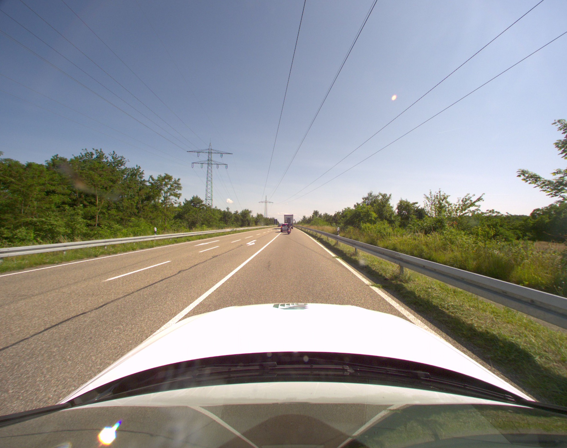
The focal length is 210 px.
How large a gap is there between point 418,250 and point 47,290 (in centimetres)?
1313

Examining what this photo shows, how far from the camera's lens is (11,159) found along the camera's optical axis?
1629 cm

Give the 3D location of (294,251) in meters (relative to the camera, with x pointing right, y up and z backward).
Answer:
(0.41, -1.54, -11.65)

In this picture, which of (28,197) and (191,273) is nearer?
(191,273)

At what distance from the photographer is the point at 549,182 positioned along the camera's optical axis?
779 centimetres

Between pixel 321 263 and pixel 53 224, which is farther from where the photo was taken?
pixel 53 224

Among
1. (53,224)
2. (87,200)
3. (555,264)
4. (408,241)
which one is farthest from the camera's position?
(87,200)

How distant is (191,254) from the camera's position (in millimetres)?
10527

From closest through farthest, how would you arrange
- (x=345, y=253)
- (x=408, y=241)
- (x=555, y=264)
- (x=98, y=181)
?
(x=555, y=264)
(x=345, y=253)
(x=408, y=241)
(x=98, y=181)

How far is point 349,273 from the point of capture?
640 cm

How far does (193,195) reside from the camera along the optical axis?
76.9 metres

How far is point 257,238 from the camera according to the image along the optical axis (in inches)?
892

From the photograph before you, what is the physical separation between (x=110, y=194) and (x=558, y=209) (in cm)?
7324

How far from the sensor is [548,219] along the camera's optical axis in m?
42.2

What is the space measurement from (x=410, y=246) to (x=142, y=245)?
16.0 metres

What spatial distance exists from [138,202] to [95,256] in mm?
18147

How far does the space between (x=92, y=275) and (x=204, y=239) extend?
15421 mm

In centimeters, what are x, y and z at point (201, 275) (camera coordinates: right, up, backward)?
(-256, -154, -629)

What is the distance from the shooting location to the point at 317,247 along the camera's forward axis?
13.2m

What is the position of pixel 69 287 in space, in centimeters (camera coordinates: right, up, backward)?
(-546, -159, -531)

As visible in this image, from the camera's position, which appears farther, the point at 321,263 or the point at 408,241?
the point at 408,241

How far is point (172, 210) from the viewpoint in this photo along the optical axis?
99.9ft

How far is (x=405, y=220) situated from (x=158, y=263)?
73.3 ft
